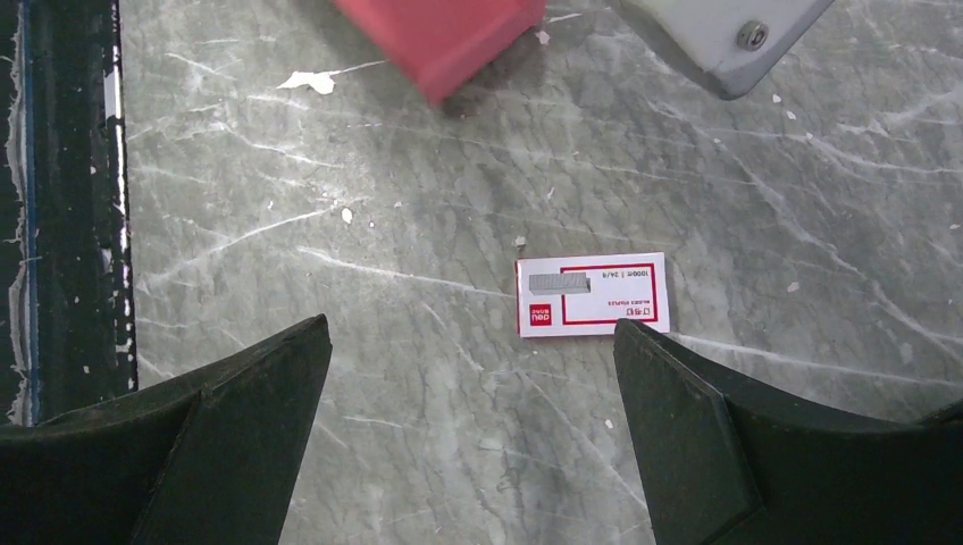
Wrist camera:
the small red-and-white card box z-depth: 23 cm
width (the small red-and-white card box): 4 cm
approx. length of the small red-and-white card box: 7 cm
